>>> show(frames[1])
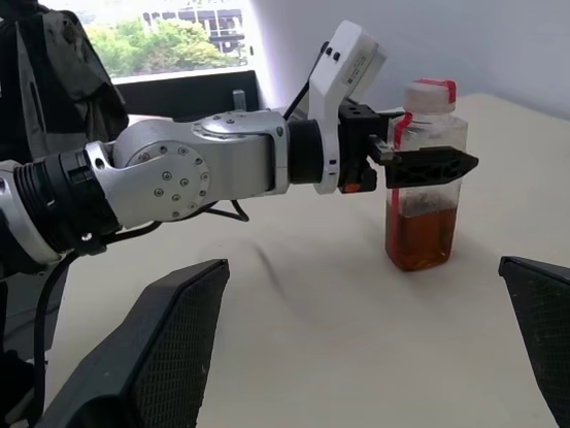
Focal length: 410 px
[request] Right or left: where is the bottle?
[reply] right
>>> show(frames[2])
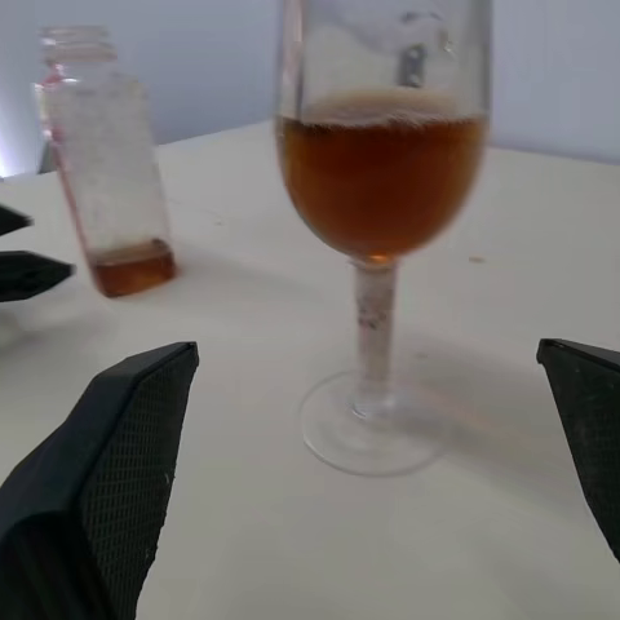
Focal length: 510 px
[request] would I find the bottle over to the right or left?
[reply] left
